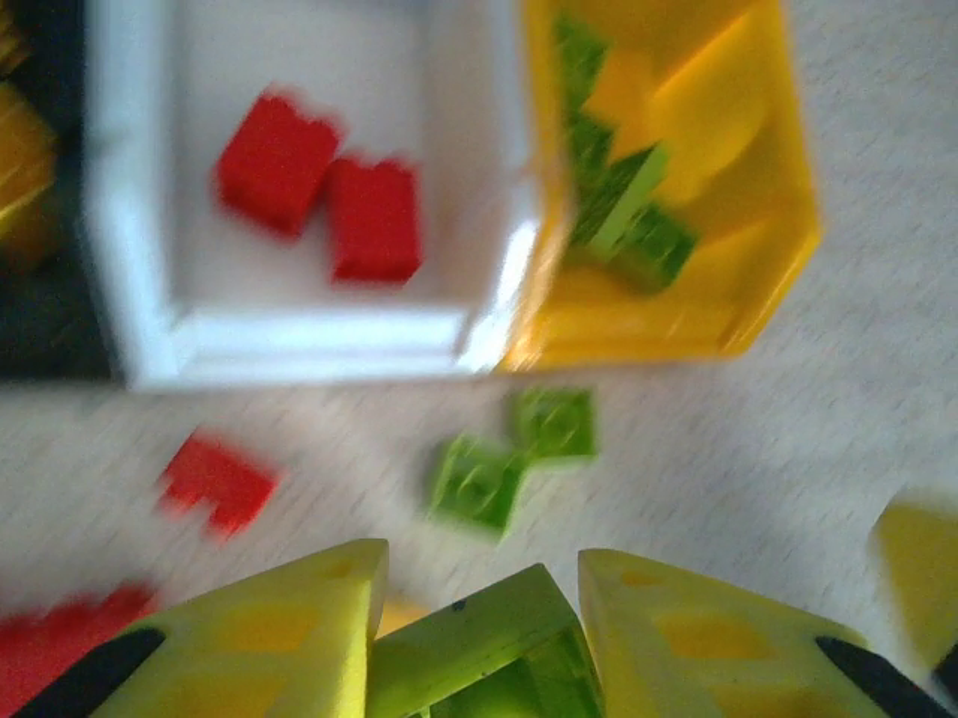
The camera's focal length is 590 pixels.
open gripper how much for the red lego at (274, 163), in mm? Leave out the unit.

33

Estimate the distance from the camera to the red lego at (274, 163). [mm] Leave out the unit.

200

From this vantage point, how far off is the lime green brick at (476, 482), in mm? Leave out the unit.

222

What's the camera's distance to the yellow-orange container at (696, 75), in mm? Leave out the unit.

269

